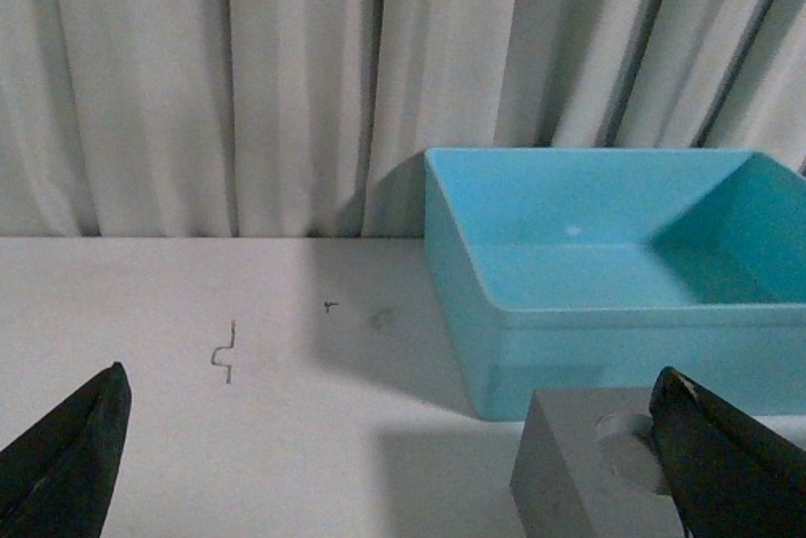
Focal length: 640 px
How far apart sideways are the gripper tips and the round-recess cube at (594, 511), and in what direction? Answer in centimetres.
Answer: right: 11.4
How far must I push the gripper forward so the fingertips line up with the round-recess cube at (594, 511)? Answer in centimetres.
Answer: 10.6
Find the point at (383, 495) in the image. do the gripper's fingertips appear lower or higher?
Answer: higher
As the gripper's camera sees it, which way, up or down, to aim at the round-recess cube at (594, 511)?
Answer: down
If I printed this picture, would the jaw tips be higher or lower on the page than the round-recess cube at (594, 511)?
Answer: higher
